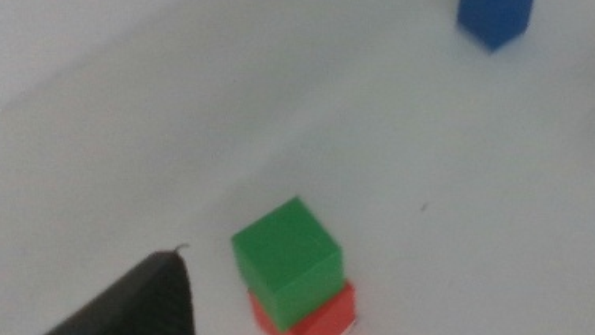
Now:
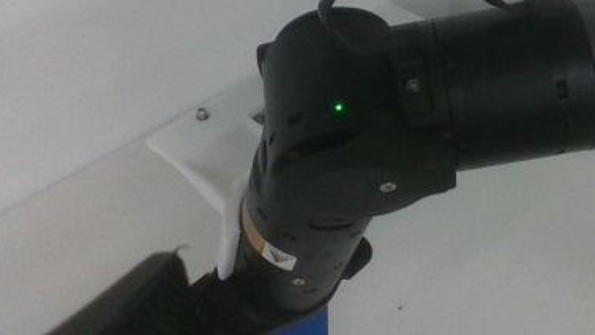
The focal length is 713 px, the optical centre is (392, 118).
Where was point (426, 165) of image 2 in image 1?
moved
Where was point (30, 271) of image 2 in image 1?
[50, 167]
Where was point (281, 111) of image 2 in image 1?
moved
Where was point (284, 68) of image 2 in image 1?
moved
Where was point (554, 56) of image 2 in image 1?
moved
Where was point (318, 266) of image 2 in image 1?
moved
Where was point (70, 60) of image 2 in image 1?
out of view
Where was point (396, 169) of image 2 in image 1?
moved
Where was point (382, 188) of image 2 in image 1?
moved
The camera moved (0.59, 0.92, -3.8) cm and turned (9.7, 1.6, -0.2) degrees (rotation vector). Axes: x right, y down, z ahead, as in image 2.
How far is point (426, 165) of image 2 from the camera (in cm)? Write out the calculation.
In image 1: it moved, so can't triangulate
Estimated depth: about 23.2 cm
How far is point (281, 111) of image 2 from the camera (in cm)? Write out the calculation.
In image 1: it moved, so can't triangulate
Estimated depth: about 24.2 cm
